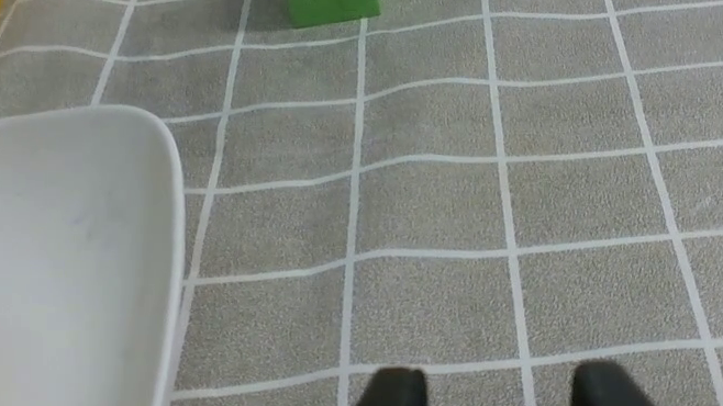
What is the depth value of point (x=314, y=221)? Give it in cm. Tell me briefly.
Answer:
It's about 31.6 centimeters away.
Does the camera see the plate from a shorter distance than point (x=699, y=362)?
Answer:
no
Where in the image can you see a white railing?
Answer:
I don't see any white railing in this image.
